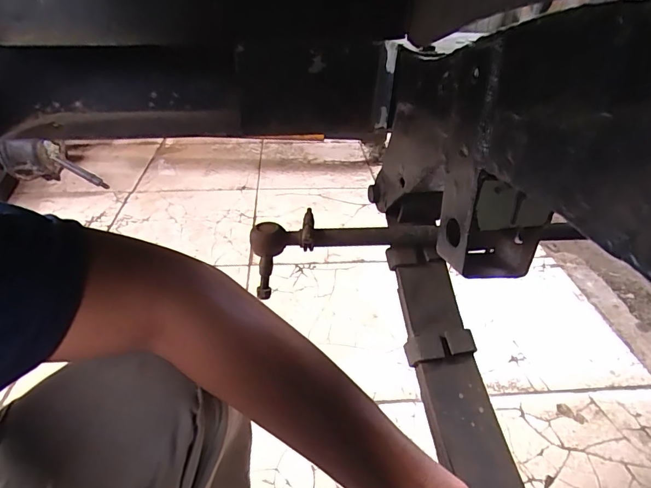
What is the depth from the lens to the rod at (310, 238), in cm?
51.0
